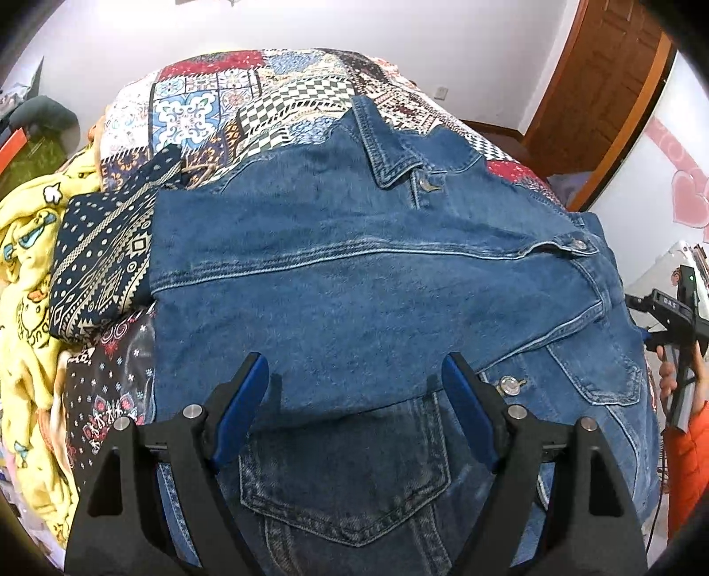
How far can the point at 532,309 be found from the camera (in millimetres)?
182

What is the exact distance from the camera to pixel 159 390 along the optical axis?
0.444 ft

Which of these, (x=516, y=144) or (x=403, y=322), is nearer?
(x=403, y=322)

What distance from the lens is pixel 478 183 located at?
0.26m

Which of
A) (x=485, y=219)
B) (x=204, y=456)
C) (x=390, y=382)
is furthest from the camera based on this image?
(x=485, y=219)

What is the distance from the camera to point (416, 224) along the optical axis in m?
0.21

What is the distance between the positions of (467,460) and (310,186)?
22.0cm

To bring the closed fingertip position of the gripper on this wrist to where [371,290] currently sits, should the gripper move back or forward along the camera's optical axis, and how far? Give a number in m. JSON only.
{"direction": "forward", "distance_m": 0.041}

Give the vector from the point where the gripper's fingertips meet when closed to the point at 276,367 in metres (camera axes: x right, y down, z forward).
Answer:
(-0.042, 0.009, 0.008)

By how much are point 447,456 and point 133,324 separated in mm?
260

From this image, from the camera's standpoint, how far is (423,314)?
0.542 ft

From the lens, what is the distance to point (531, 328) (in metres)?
0.17

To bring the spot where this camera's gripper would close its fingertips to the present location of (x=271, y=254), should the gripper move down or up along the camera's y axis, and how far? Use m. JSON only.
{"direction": "up", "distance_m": 0.056}

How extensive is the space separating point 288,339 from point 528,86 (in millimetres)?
2228

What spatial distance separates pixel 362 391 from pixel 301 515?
0.07m

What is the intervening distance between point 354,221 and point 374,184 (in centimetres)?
5.0

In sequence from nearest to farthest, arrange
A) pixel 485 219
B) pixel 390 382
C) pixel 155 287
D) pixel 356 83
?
pixel 390 382 < pixel 155 287 < pixel 485 219 < pixel 356 83

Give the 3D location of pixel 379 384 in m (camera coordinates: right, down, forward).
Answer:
(0.013, 0.052, 0.138)

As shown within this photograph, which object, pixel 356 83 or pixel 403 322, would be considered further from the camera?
pixel 356 83

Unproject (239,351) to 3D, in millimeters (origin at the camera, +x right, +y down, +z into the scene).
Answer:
(-65, 37, 142)

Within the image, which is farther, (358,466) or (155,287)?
(155,287)

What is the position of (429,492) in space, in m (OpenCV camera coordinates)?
(0.037, 0.103, 0.104)

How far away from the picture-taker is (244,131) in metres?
0.32

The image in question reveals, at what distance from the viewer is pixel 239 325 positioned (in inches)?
5.92

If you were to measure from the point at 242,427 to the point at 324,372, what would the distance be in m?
0.07

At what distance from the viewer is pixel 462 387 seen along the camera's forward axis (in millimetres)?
87

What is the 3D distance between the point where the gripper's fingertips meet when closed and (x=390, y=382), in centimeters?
2.7
